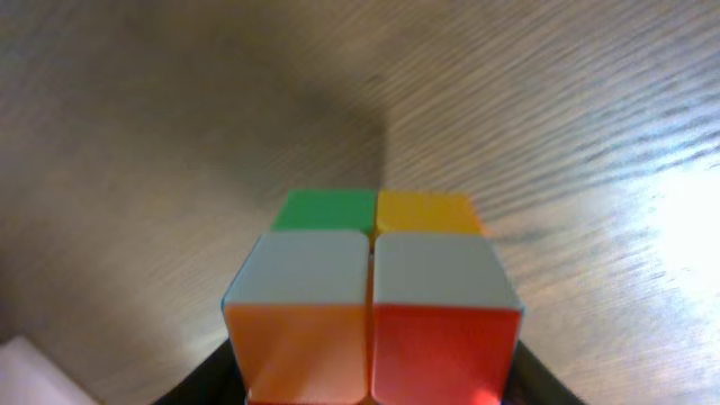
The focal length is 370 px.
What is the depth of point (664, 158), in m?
0.12
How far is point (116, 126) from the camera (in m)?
0.16
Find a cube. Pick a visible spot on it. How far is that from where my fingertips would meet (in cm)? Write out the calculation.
Where the fingertips would meet: pixel (355, 335), depth ≈ 9.5 cm
Cube: pixel (446, 303), depth ≈ 6.1 cm
Forward = object depth - fingertip depth = 6.1 - 9.5 = -3.4 cm
Right of the fingertips ≈ 1.5 cm
Down from the fingertips ≈ -1.8 cm
Total distance = √(forward² + right² + down²) = √((-3.4)² + 1.5² + (-1.8)²) = 4.1 cm
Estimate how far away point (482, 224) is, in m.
0.14
